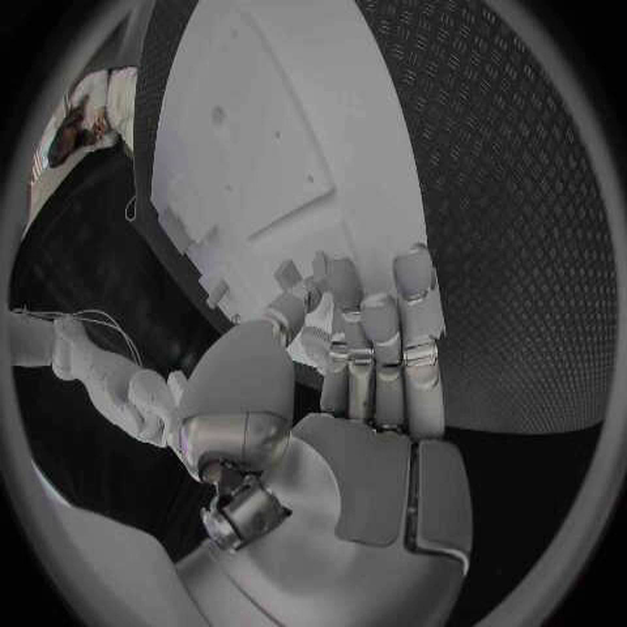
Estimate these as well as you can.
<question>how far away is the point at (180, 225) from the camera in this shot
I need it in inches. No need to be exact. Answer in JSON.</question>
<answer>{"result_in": 8}</answer>
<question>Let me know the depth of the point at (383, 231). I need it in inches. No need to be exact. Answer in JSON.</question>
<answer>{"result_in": 4}</answer>
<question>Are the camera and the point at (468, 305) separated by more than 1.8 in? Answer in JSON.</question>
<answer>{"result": true}</answer>
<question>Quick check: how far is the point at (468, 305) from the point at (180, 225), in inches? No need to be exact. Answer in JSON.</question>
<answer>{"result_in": 13}</answer>
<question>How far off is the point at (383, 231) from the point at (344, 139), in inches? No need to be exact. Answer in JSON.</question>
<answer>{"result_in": 2}</answer>
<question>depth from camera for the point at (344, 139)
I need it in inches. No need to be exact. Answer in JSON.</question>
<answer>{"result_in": 3}</answer>
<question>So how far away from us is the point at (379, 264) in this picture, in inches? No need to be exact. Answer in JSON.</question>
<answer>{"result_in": 5}</answer>
